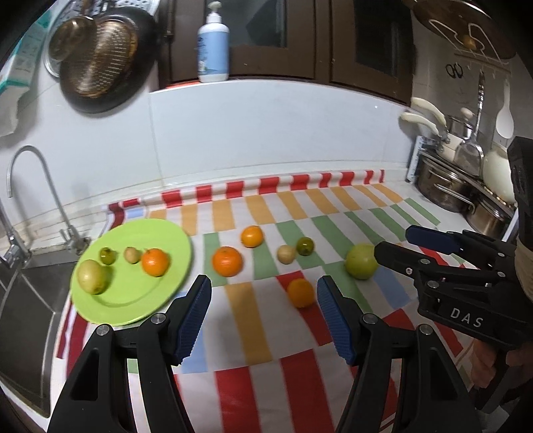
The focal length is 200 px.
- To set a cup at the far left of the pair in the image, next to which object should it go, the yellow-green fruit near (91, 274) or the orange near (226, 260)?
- The yellow-green fruit.
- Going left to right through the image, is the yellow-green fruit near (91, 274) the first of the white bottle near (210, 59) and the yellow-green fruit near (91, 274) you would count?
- Yes.
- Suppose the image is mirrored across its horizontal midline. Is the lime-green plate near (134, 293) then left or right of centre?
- Left.
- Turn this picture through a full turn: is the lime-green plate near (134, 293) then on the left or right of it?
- Left.
